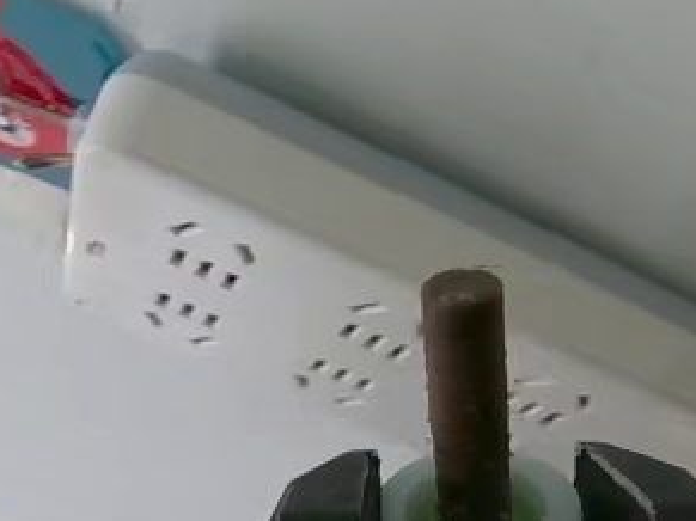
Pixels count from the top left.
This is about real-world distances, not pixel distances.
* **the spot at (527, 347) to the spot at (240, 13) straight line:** 92mm
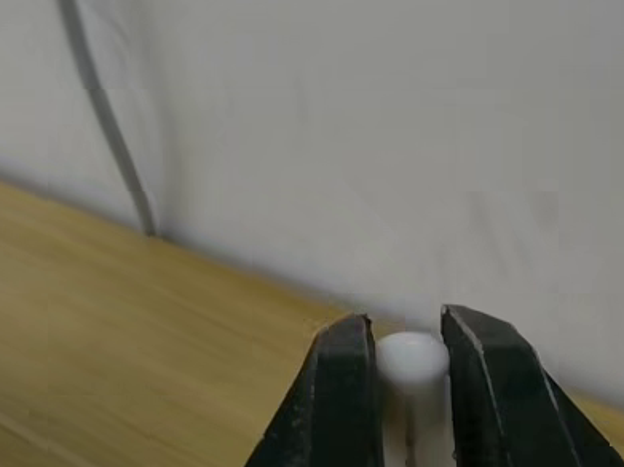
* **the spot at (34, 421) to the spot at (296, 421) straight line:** 174mm
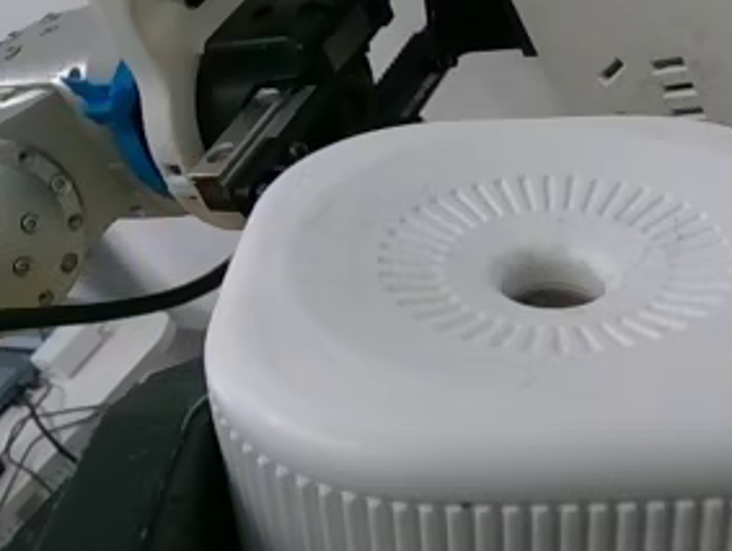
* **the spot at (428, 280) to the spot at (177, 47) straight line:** 172mm
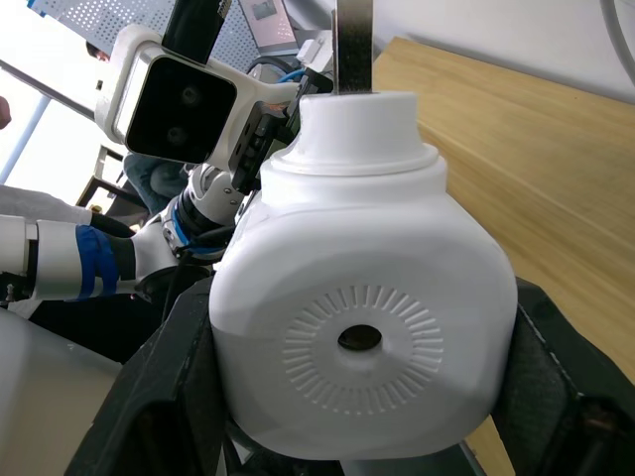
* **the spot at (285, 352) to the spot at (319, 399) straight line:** 13mm
